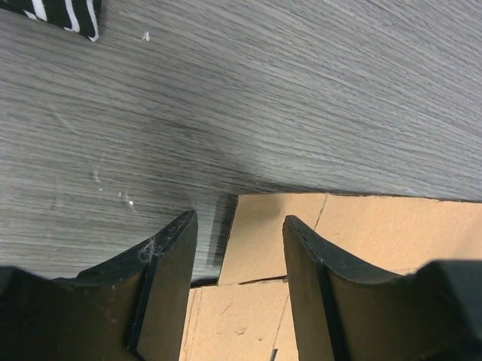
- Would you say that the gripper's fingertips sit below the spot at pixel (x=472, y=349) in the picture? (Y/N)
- N
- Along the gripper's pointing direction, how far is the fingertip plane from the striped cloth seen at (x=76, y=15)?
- 2.0 cm
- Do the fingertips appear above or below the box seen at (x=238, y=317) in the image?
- above
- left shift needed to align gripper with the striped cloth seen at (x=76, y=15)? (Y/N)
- Y
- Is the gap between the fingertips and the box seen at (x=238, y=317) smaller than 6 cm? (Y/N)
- N
